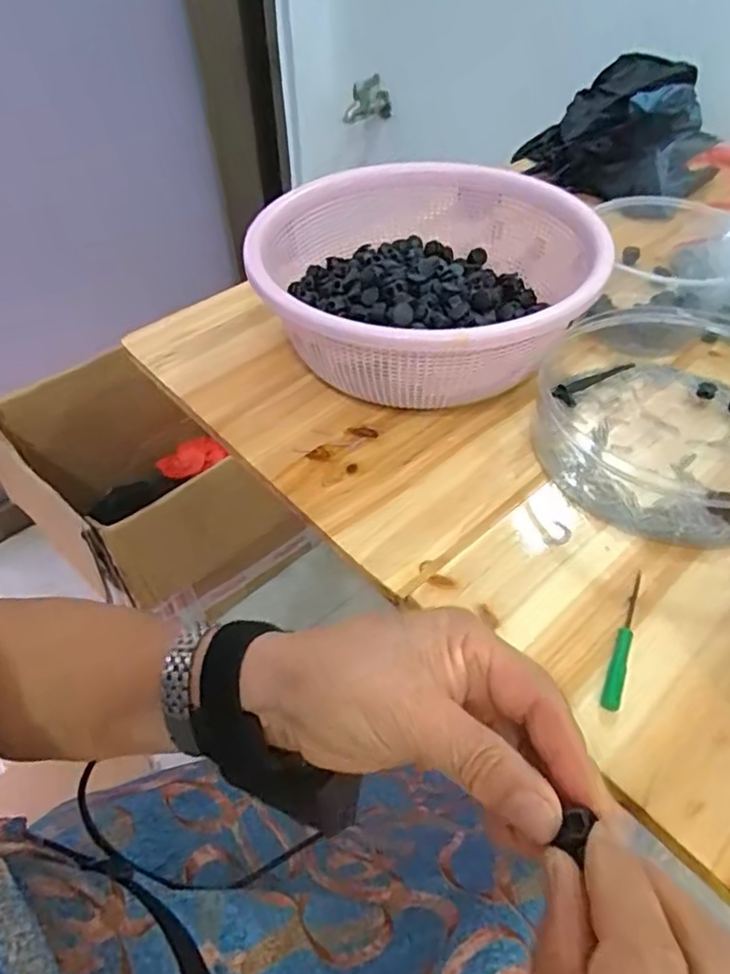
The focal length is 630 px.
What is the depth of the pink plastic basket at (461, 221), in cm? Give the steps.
Edges: (243, 266), (614, 266)
Physical size parallel to the image plane ~ 30.8 cm
Size in pixels = 614 - 243 = 371 px
Distance from the camera = focal length * physical size / size in pixels = 630 * 30.8 / 371 = 52.3 cm
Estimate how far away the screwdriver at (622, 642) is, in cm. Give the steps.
Edges: (637, 573), (608, 712)
Physical size parallel to the image plane ~ 8.3 cm
Size in pixels = sqrt((637 - 608)**2 + (712 - 573)**2) = 142 px
Distance from the camera = focal length * physical size / size in pixels = 630 * 8.3 / 142 = 36.8 cm
